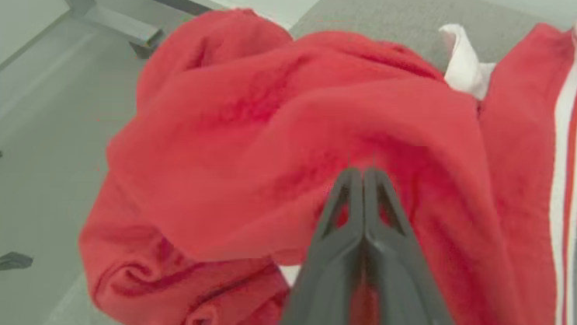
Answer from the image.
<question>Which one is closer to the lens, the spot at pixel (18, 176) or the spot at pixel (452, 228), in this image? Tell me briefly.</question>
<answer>The spot at pixel (452, 228), by the look of it.</answer>
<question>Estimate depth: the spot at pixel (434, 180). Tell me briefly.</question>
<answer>Estimated at 12.2 cm.</answer>
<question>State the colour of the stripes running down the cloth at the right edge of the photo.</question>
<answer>White.</answer>
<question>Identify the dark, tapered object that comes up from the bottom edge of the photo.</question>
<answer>It looks like the closed jaws of a gripper.</answer>
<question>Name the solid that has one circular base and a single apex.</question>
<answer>A cone.</answer>
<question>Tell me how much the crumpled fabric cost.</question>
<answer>I can't tell the price of the fabric from the photo.</answer>
